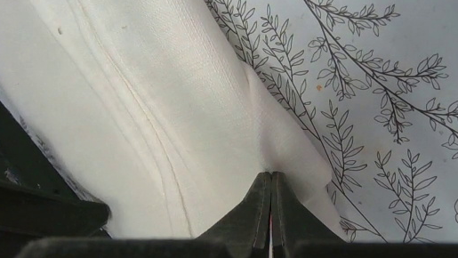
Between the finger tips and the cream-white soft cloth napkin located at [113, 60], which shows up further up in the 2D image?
the cream-white soft cloth napkin located at [113, 60]
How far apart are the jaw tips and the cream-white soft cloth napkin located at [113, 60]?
102 mm
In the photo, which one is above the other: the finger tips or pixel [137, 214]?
the finger tips
